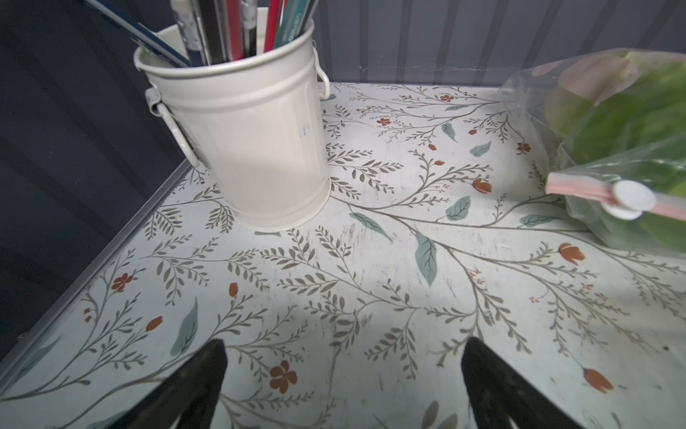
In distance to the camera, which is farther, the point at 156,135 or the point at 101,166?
the point at 156,135

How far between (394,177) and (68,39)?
12.34 inches

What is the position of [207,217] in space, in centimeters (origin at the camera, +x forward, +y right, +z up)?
(20.4, -11.5, -0.3)

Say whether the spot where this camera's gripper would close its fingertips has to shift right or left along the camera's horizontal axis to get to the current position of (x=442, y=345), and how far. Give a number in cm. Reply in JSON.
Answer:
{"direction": "right", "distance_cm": 5.6}

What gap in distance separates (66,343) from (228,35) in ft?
0.647

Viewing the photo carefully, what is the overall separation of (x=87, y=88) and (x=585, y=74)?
422 millimetres

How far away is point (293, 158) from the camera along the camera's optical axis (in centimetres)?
15.4

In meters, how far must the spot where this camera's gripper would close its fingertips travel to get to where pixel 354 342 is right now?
0.049

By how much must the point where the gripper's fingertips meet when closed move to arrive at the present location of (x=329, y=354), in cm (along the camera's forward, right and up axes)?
(4.2, -0.7, -2.4)

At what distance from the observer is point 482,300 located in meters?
0.149

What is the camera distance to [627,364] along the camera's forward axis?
0.125 meters

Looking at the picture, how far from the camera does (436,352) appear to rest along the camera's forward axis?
134 millimetres

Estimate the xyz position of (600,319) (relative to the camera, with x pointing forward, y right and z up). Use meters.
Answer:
(0.139, 0.150, -0.057)

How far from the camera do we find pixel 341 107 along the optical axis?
0.984 ft

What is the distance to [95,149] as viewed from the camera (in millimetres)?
242

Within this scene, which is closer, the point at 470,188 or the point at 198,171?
the point at 470,188

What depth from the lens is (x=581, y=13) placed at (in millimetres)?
279

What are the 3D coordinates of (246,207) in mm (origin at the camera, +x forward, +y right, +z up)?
(176, -71, 5)

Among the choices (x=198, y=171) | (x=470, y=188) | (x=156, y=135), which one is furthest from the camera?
(x=156, y=135)

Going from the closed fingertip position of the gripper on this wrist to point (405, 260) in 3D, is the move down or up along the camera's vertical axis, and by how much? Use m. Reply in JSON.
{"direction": "up", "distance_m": 0.020}

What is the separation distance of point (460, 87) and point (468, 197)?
7.33 inches

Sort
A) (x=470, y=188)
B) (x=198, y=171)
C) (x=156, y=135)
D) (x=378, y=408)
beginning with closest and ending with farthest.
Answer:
1. (x=378, y=408)
2. (x=470, y=188)
3. (x=198, y=171)
4. (x=156, y=135)

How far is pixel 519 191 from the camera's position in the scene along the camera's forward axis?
7.91 inches

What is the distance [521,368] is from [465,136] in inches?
7.81

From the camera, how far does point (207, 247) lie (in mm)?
186

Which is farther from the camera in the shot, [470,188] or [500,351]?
[470,188]

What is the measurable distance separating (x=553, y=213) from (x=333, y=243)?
17.2cm
